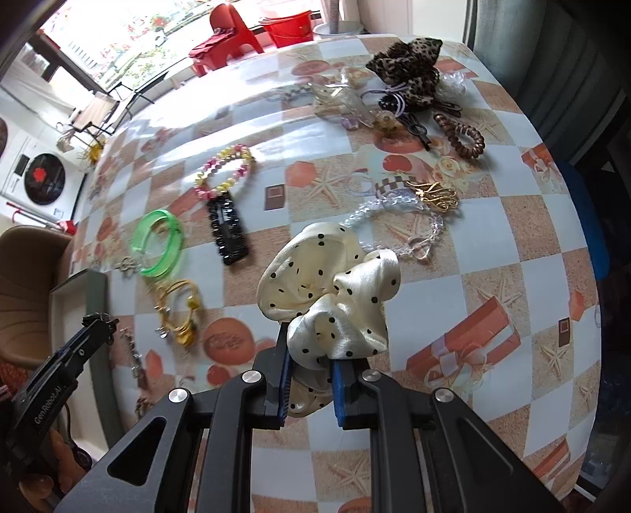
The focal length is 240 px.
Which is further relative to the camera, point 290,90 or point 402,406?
point 290,90

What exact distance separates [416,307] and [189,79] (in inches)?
85.72

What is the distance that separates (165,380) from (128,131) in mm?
470

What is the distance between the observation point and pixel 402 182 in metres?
0.19

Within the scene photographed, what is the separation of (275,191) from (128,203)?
0.24 metres

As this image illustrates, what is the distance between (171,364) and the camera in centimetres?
20.0

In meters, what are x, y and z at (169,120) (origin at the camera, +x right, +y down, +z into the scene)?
(-0.230, -0.245, 0.293)

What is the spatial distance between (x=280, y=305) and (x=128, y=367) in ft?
0.83

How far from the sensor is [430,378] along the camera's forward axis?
151 millimetres

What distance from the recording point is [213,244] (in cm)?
21.8

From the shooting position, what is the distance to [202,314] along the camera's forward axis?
0.667 ft

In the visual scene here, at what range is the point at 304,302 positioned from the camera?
3.94 inches

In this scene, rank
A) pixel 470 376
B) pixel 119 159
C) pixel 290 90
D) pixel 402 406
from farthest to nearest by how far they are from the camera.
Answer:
pixel 119 159
pixel 290 90
pixel 470 376
pixel 402 406

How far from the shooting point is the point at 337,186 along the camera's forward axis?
0.20 metres

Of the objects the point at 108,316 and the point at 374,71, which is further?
the point at 374,71

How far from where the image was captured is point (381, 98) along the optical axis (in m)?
0.21

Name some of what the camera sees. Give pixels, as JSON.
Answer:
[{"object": "dotted scrunchie", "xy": [327, 296]}]

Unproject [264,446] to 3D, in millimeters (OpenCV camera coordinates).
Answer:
(-38, 151, 163)
